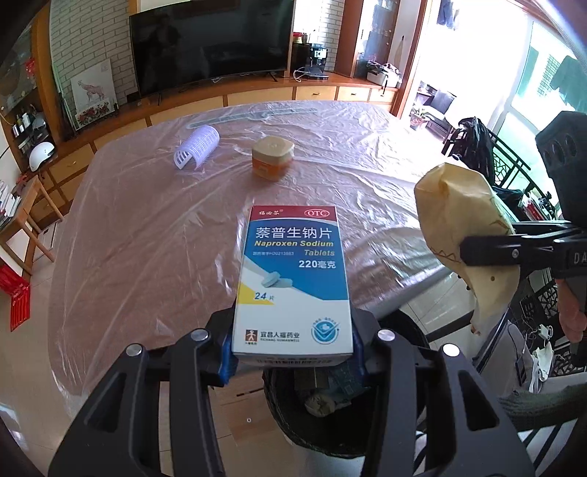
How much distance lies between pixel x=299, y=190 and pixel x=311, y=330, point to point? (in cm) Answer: around 20.4 centimetres
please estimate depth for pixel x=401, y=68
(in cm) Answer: around 174.3 centimetres
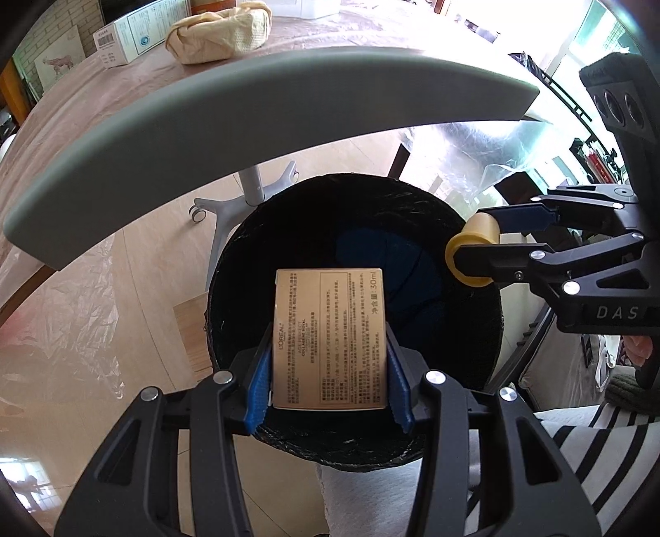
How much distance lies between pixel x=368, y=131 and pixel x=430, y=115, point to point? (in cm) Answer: around 3.4 centimetres
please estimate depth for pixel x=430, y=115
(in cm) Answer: around 9.3 centimetres
